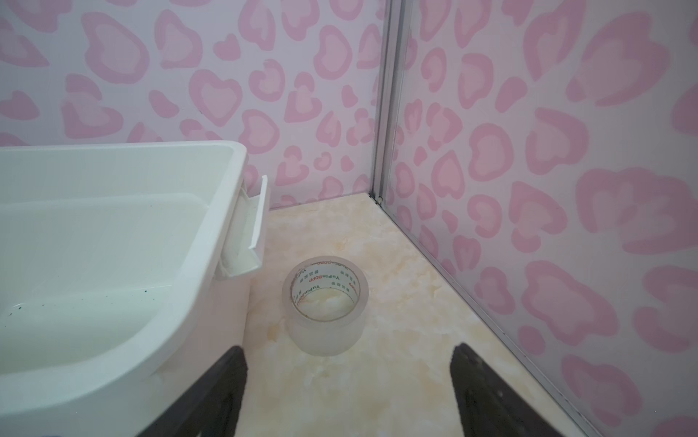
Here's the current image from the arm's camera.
the spot at <628, 352> distance from lens:
23.3 centimetres
range to the spot at <512, 170>:
30.3 centimetres
the spot at <473, 211> camera depth:
36.7 centimetres
the spot at <189, 310> camera depth:
10.4 centimetres
camera-to-spot at <207, 246> distance:
13.4 centimetres
